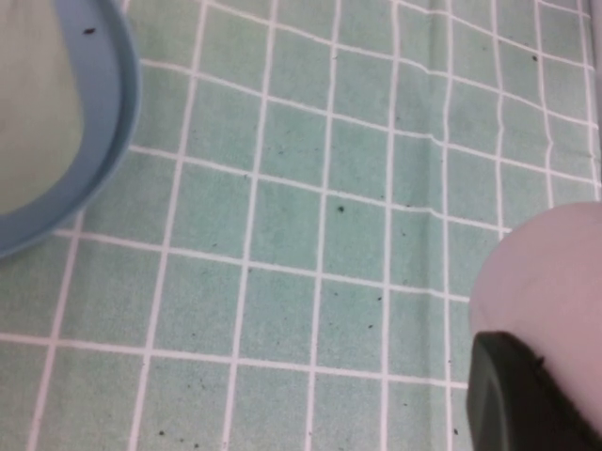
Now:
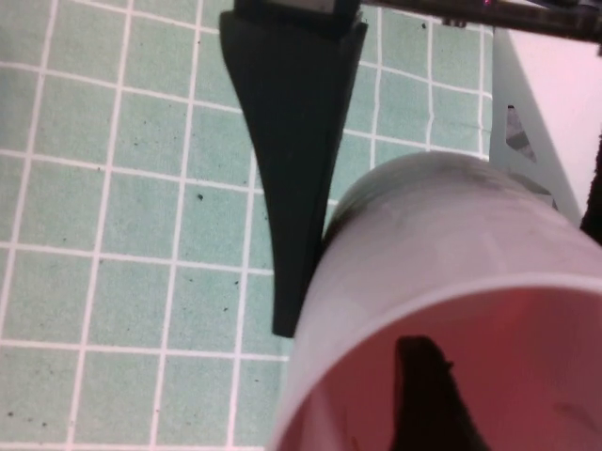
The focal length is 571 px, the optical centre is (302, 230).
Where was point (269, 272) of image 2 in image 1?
[410, 290]
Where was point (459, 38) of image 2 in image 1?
[566, 73]
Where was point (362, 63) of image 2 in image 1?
[485, 87]
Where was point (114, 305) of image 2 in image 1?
[263, 317]
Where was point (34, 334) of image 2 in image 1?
[186, 344]
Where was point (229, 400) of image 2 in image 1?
[378, 426]
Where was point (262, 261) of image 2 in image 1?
[403, 278]
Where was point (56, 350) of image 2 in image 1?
[209, 362]
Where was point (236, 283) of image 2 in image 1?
[379, 299]
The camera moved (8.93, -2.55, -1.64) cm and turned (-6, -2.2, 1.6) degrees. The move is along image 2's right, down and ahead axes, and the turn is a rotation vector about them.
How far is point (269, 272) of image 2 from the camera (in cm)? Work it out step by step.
Match in image 1: (410, 290)
Lens distortion: small
Corrected for the turn = (410, 290) rotated by (6, 2.2, -1.6) degrees = (433, 227)
Parallax in x = 433 - 269 = 164 px
Pixels from centre = 433 - 302 = 131 px
Depth = (focal length * move right - pixels from centre * move ahead) / parallax = (571 * 8.93 - 131 * (-1.64)) / 164 = (5099.03 - (-214.84)) / 164 = 5313.87 / 164 = 32.4 cm
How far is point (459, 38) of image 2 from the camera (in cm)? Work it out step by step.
Match in image 1: (566, 73)
Lens distortion: small
Corrected for the turn = (566, 73) rotated by (6, 2.2, -1.6) degrees = (598, -5)
Parallax in x = 598 - 459 = 139 px
Pixels from centre = 598 - 302 = 296 px
Depth = (focal length * move right - pixels from centre * move ahead) / parallax = (571 * 8.93 - 296 * (-1.64)) / 139 = (5099.03 - (-485.44)) / 139 = 5584.47 / 139 = 40.2 cm
